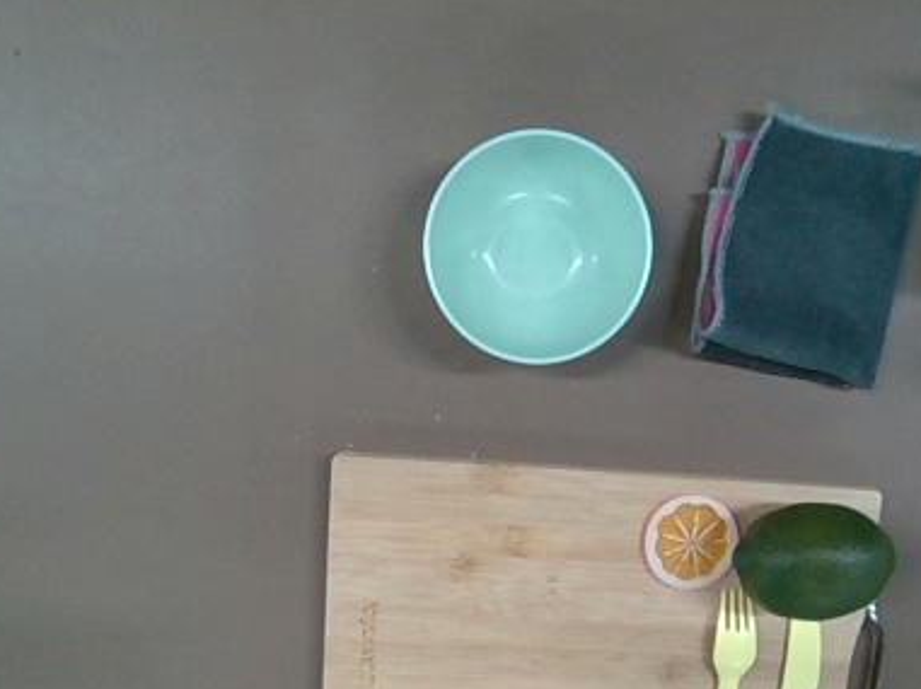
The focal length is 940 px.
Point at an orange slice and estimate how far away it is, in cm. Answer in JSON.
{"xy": [692, 530], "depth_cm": 55.8}
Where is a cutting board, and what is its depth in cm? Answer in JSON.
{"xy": [520, 685], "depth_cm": 57.5}
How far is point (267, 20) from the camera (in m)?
0.517
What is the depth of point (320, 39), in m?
0.520
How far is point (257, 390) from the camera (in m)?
0.551
